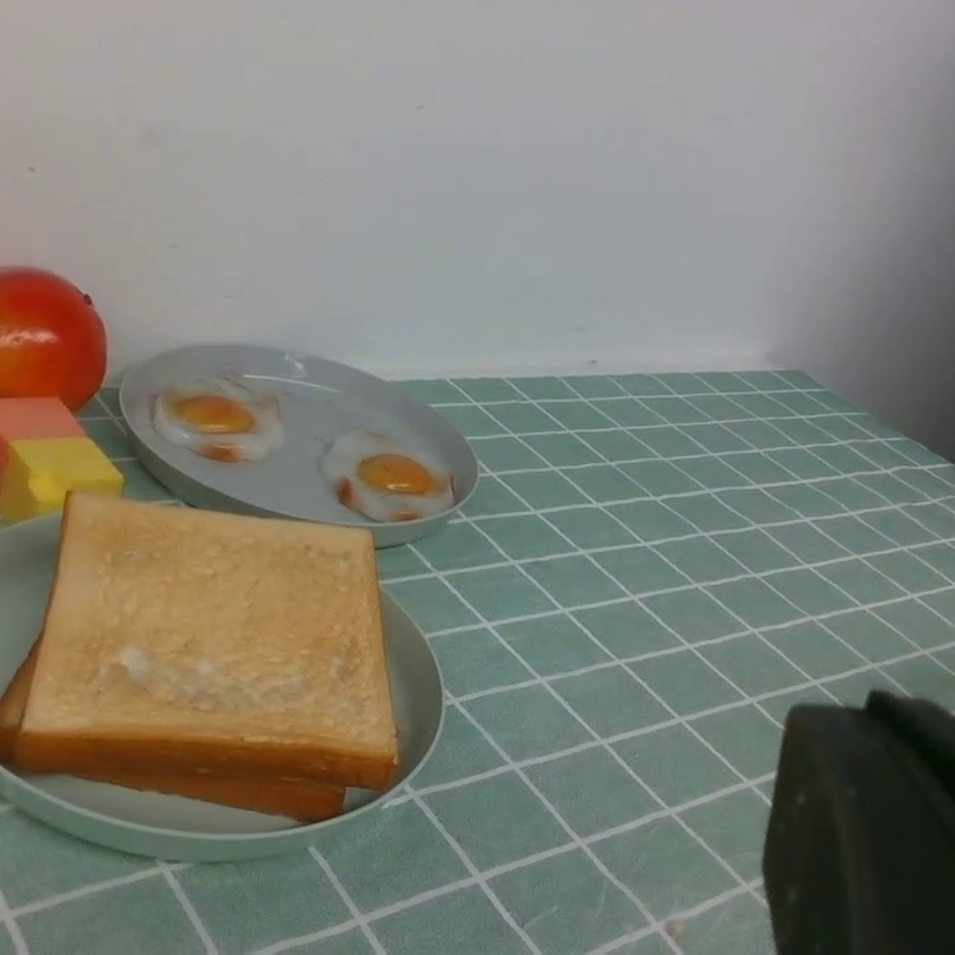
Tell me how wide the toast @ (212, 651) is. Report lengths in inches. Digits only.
4.6
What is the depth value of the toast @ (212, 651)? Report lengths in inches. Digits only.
15.9
